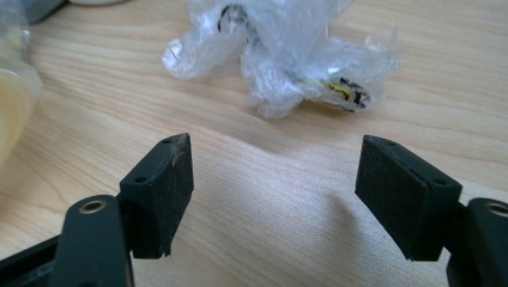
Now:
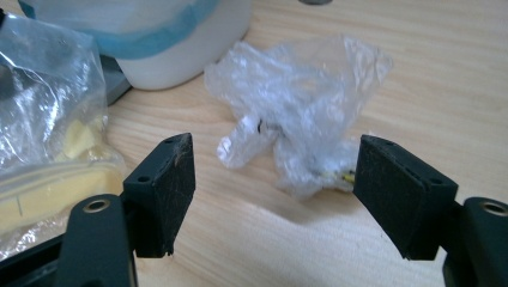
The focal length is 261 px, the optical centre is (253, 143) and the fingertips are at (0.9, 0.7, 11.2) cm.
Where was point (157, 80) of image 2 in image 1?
out of view
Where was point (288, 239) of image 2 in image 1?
[260, 171]
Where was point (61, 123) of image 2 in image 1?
out of view
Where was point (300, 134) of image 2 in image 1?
[273, 24]
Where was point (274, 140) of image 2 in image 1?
[242, 45]
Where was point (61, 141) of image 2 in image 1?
out of view
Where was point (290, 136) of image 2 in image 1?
[259, 25]
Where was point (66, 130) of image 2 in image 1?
out of view
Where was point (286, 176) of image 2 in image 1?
[257, 87]
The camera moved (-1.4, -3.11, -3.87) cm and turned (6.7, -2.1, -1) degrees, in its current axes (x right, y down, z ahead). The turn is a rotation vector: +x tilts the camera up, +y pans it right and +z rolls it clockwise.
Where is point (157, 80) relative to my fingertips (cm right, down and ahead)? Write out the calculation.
Same point in image 1: out of view, so can't triangulate
Depth ≈ 23.4 cm
Right of the camera = (x - centre x) · depth / focal length = (157 - 253) · 23.4 / 261 = -8.6 cm
Down from the camera = (y - centre y) · depth / focal length = (80 - 143) · 23.4 / 261 = -5.6 cm
From the fingertips = (right, down, depth) - fingertips = (-8.6, -5.6, 23.4) - (0.9, 0.7, 11.2) = (-9.5, -6.3, 12.2) cm
Between the fingers? no
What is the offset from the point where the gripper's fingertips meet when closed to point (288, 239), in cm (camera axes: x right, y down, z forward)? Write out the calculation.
Same point in image 1: (260, 171)
Lens distortion: small
Without the rotation = (260, 171) rotated by (-6.7, 2.1, 1) degrees = (269, 203)
Parallax in y = 203 - 239 = -36 px
Pixels from centre = 203 - 143 = 60 px
Depth = (focal length · move down - pixels from centre · move ahead) / parallax = (261 · (-3.11) - 60 · (-3.87)) / (-36) = (-811.71 - (-232.2)) / (-36) = -579.51 / (-36) = 16.1 cm
Right of the camera = (x - centre x) · depth / focal length = (288 - 253) · 16.1 / 261 = 2.2 cm
Down from the camera = (y - centre y) · depth / focal length = (239 - 143) · 16.1 / 261 = 5.9 cm
From the fingertips = (right, down, depth) - fingertips = (2.2, 5.9, 16.1) - (0.9, 0.7, 11.2) = (1.3, 5.2, 4.9) cm
Between the fingers? no
